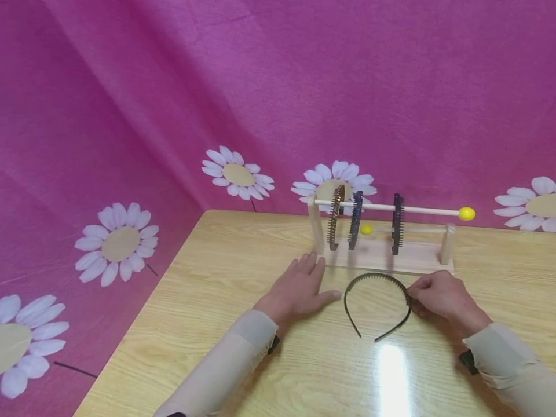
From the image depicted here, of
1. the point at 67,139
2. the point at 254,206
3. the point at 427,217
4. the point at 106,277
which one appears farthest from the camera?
the point at 254,206

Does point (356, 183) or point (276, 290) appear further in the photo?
point (356, 183)

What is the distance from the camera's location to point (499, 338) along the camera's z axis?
352mm

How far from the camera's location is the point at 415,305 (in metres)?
0.512

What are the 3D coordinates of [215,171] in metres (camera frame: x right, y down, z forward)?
(-0.148, -0.098, 0.697)

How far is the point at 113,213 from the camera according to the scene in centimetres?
54.5

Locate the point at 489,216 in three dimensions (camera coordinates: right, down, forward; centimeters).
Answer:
(42.9, 1.8, 56.9)

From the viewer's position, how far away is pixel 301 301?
1.643ft

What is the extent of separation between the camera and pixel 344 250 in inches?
25.05

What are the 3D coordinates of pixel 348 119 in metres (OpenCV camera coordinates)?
(0.120, -0.168, 0.489)

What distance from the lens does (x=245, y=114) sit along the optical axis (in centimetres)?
49.2

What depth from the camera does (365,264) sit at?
599mm

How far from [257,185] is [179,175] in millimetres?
192

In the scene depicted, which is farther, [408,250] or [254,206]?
[254,206]

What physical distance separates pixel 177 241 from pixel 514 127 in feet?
2.391

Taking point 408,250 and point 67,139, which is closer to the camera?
point 67,139

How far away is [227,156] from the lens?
0.646 meters

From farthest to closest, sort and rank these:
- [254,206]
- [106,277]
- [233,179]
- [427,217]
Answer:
[254,206] → [233,179] → [427,217] → [106,277]

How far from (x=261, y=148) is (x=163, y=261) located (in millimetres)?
395

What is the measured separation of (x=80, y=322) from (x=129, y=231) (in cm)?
19.1

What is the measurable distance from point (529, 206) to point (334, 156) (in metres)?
0.376

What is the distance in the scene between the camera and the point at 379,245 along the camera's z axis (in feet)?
2.031

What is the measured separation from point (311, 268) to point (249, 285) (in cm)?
15.2
